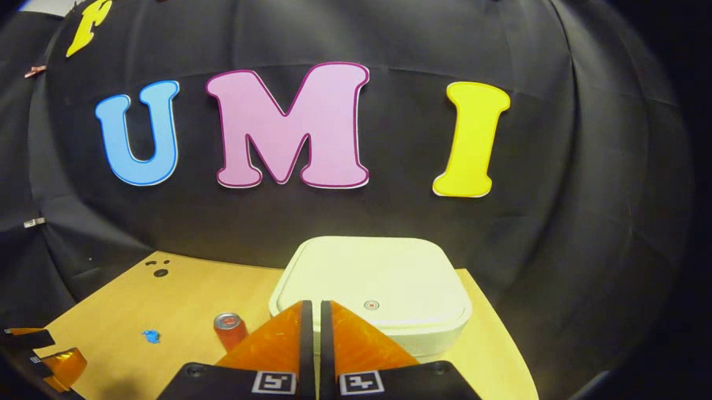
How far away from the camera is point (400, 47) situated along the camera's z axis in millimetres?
429

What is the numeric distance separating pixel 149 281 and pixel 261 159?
600 millimetres

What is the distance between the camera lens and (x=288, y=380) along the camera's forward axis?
0.06m

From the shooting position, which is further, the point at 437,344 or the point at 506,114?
the point at 506,114

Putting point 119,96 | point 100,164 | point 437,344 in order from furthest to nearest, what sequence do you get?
1. point 100,164
2. point 119,96
3. point 437,344

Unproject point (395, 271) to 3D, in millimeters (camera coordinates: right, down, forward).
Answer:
(49, 94, 285)

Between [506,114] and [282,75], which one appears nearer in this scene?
[282,75]

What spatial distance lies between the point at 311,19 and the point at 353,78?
0.18 m

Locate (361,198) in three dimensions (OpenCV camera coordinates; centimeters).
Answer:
(1.2, -0.3, 58.2)

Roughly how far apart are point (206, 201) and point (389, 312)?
0.57 metres

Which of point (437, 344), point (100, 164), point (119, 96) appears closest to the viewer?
point (437, 344)

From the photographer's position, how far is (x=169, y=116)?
0.45m

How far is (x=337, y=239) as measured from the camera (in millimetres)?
385

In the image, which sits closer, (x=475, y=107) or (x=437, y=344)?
(x=437, y=344)

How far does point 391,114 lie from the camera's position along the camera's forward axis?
1.616 ft

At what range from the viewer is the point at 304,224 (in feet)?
2.04

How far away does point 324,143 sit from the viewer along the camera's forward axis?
20.34 inches

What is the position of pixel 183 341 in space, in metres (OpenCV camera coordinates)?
(-0.367, 0.372, 0.383)

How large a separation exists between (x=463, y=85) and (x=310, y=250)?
0.48m

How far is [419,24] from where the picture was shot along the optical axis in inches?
15.91

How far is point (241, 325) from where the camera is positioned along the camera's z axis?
0.38m

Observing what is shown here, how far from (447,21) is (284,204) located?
62.7 centimetres

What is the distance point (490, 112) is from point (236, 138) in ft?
1.89
